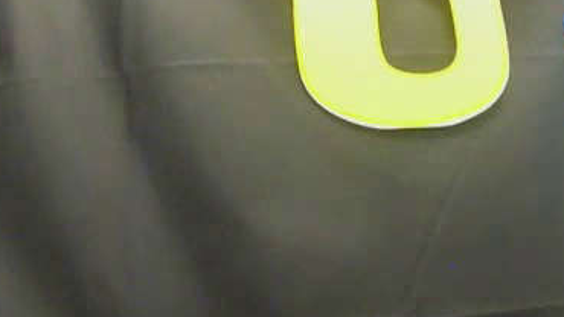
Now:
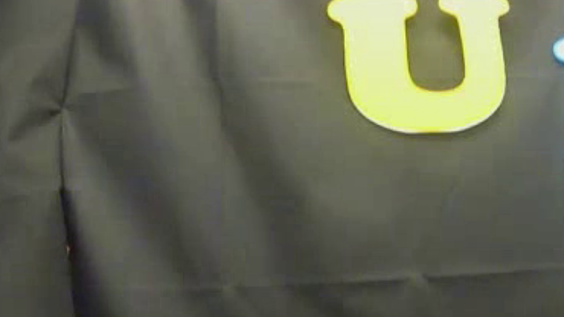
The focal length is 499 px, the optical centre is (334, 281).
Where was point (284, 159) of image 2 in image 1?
[211, 169]
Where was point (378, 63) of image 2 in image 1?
[340, 35]
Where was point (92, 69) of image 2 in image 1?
out of view
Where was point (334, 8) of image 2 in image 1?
out of view
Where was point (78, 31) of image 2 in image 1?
out of view
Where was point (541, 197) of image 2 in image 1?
[557, 211]
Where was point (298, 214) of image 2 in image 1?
[233, 245]
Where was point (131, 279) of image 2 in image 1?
out of view
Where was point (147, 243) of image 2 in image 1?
[35, 292]
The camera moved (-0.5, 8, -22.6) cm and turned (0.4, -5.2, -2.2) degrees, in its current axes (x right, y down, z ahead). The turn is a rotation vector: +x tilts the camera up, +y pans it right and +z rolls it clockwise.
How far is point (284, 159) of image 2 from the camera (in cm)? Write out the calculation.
Same point in image 1: (211, 169)
Lens distortion: too large to triangulate
Estimated depth ≈ 82.5 cm
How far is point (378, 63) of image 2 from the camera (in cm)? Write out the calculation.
Same point in image 1: (340, 35)
Lens distortion: too large to triangulate
Estimated depth ≈ 81.2 cm
